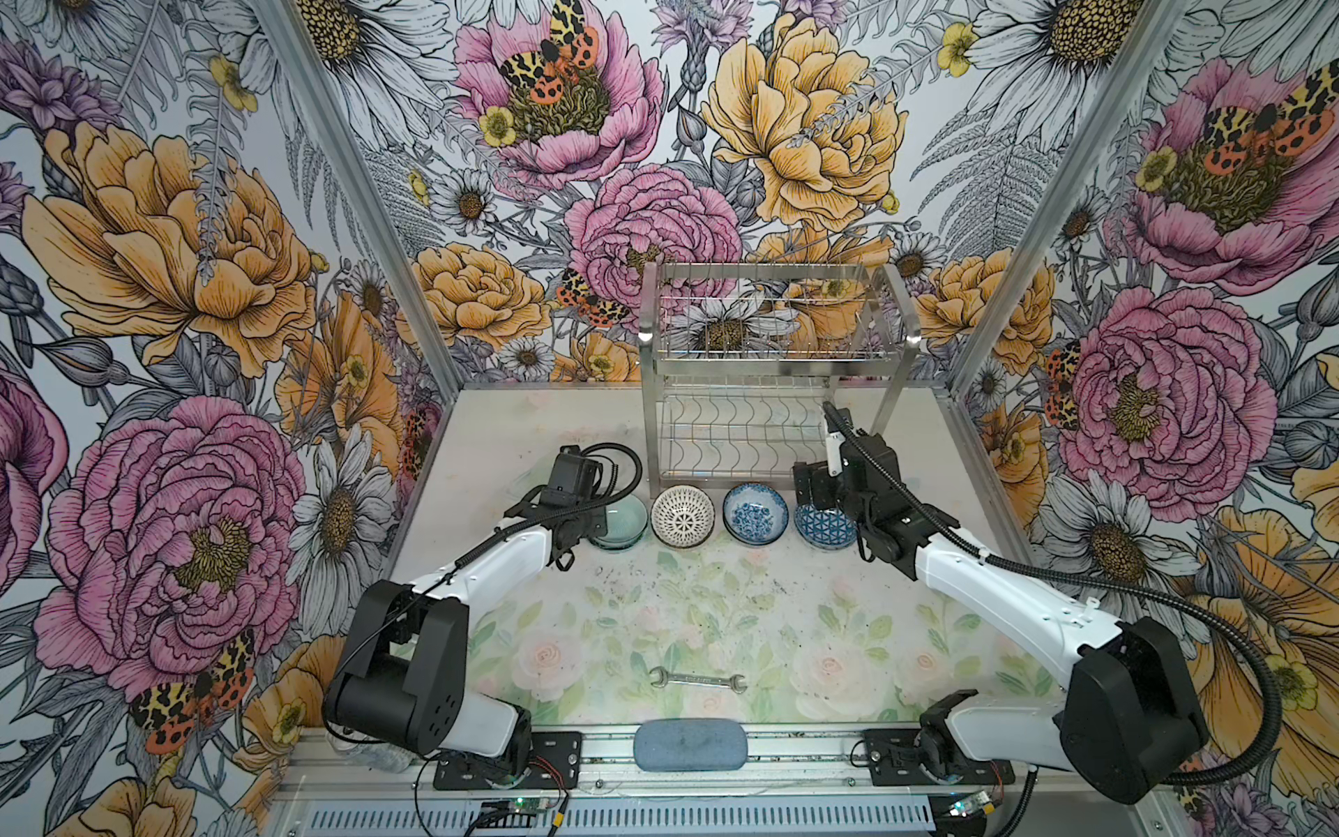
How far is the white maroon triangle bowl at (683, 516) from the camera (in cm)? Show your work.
Opposite edges: (660, 492), (706, 539)
True size ≈ 11.8 cm
Size in pixels = √((706 − 660)² + (539 − 492)²) = 66 px
Focal length ≈ 530 px
Distance from the camera = focal length × true size / size in pixels = 530 × 11.8 / 66 = 94.8 cm
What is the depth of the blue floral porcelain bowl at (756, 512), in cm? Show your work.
Opposite edges: (733, 489), (780, 536)
True size ≈ 11.7 cm
Size in pixels = √((780 − 733)² + (536 − 489)²) = 66 px
Distance from the camera = focal length × true size / size in pixels = 530 × 11.7 / 66 = 94.0 cm
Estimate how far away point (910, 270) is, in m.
1.052
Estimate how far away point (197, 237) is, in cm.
60.6
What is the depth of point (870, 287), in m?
0.895
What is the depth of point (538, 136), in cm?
85.4
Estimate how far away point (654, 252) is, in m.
1.010
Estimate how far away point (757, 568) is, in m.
0.948
